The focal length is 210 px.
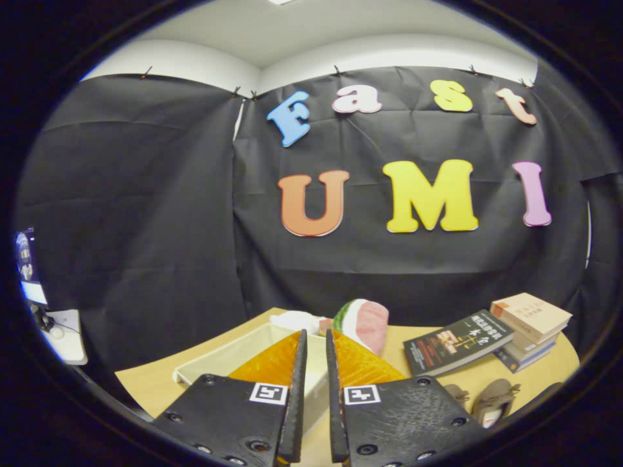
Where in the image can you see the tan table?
(151, 383)

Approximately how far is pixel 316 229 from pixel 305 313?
0.399m

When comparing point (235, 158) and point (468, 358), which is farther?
point (235, 158)

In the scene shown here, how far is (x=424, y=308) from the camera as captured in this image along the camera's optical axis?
2.143 feet

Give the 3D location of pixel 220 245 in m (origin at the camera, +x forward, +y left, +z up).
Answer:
(0.941, 0.437, -0.064)

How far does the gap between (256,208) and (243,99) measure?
2.943 feet

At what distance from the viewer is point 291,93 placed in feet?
3.130

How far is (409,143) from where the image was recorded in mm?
689

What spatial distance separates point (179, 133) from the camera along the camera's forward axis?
76.0 cm

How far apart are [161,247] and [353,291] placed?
32.76 inches

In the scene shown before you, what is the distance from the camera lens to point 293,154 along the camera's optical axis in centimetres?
92.0

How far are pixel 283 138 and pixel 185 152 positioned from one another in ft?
1.655

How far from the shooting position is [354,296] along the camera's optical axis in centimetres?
76.3

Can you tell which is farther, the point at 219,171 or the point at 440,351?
the point at 219,171

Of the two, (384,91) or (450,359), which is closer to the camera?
(450,359)

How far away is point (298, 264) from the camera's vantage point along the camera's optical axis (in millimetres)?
864

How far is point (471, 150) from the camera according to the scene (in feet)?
1.876

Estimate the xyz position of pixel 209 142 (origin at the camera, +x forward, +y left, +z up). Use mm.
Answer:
(899, 544, 546)
